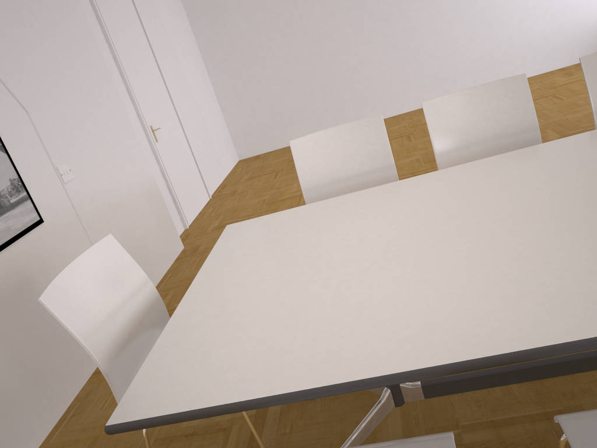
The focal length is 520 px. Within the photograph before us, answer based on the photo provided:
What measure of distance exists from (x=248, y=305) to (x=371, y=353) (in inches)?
19.6

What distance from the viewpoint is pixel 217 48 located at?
6720 mm

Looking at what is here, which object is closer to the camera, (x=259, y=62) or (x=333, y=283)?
(x=333, y=283)

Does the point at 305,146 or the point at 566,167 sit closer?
the point at 566,167

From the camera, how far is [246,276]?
68.3 inches

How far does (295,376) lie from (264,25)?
6.07 m

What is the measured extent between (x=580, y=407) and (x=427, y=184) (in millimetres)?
921

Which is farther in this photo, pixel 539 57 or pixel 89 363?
pixel 539 57

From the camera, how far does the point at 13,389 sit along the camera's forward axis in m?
2.40

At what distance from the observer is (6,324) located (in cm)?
245

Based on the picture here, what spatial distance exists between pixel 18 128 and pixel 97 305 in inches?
63.9

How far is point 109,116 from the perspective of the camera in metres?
3.83

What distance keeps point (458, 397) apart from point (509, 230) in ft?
2.59

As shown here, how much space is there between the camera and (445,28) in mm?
6342

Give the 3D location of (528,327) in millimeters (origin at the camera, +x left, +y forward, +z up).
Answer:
(-473, 1064, -235)

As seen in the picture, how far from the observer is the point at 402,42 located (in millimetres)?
6452

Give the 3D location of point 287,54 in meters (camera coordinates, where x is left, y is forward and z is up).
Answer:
(0.15, 6.66, 2.04)

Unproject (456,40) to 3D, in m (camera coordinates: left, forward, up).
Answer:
(-1.95, 6.38, 2.13)

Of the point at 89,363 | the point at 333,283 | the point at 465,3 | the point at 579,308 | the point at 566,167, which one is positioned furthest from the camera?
the point at 465,3

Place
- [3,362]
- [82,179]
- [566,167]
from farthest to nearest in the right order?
1. [82,179]
2. [3,362]
3. [566,167]

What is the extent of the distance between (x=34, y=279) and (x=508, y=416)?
2.32 meters

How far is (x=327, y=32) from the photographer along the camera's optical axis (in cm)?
650

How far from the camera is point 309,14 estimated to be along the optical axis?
6.45 metres
